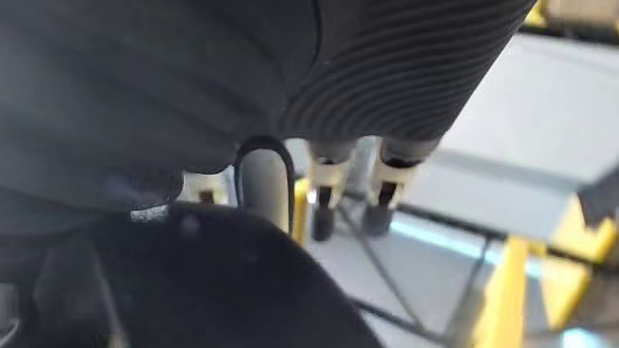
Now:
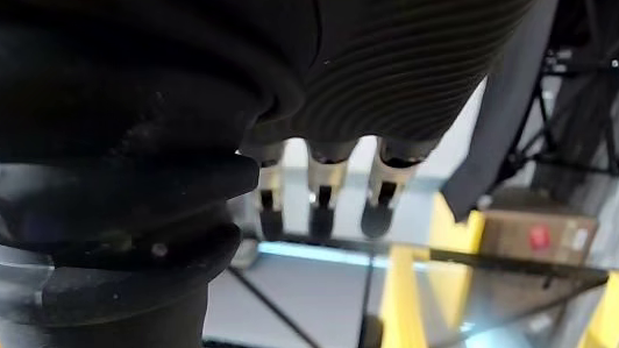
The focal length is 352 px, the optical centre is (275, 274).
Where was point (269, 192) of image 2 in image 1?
on the gripper
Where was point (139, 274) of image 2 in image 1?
on the gripper
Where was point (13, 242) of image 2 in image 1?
on the gripper
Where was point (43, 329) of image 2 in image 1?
on the gripper
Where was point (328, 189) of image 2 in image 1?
on the gripper
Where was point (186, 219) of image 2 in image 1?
on the gripper
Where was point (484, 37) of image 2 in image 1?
on the gripper
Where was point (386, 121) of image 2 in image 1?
on the gripper
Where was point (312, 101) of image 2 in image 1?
on the gripper
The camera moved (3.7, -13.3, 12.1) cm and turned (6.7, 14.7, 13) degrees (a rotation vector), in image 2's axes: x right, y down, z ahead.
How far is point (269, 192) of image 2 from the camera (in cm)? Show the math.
Match in image 1: it moves with the camera, so can't triangulate
Estimated depth ≈ 14.4 cm
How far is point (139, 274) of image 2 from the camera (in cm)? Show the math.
Match in image 1: it moves with the camera, so can't triangulate
Estimated depth ≈ 5.9 cm
